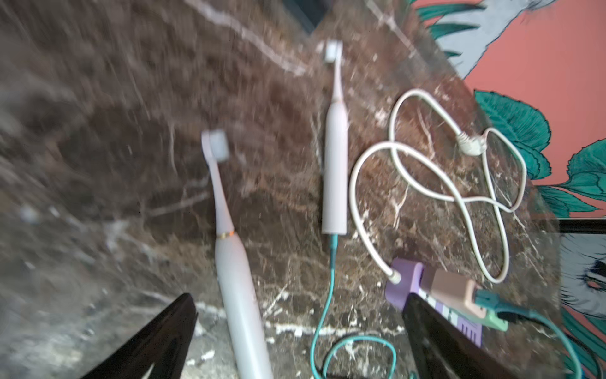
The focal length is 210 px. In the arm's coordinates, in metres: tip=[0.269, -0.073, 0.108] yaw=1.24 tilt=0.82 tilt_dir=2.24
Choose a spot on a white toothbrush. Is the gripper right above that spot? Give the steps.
White toothbrush: at (234, 277)
Going straight down, the gripper lands at: (244, 272)
Gap right in the image: about -0.007 m
Gap up in the image: about -0.002 m
Image right, in the arm's axes = (cos(yaw), sin(yaw)) = (cos(1.24), sin(1.24)) = (0.325, 0.946)
Image up, in the arm's axes = (-sin(yaw), cos(yaw)) = (-0.946, 0.325)
Move = gap right * image right + gap up * image up = -0.007 * (0.325, 0.946) + (-0.002) * (-0.946, 0.325) = (0.000, -0.007) m
Goal = tip + move = (0.269, -0.073) + (0.000, -0.007) = (0.269, -0.080) m
Length of the move = sqrt(0.000^2 + (-0.007)^2) = 0.007 m
Lined up (within 0.02 m)? 0.007 < 0.02, so yes
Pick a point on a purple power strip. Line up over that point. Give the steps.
Purple power strip: at (411, 269)
Going straight down, the gripper lands at: (244, 272)
Gap right in the image: about 0.188 m
Gap up in the image: about -0.011 m
Image right, in the arm's axes = (cos(yaw), sin(yaw)) = (cos(1.24), sin(1.24)) = (0.325, 0.946)
Image up, in the arm's axes = (-sin(yaw), cos(yaw)) = (-0.946, 0.325)
Move = gap right * image right + gap up * image up = 0.188 * (0.325, 0.946) + (-0.011) * (-0.946, 0.325) = (0.072, 0.174) m
Goal = tip + move = (0.269, -0.073) + (0.072, 0.174) = (0.341, 0.101) m
Length of the move = sqrt(0.072^2 + 0.174^2) = 0.188 m
Lined up before the move (within 0.02 m)? 0.188 >= 0.02, so no
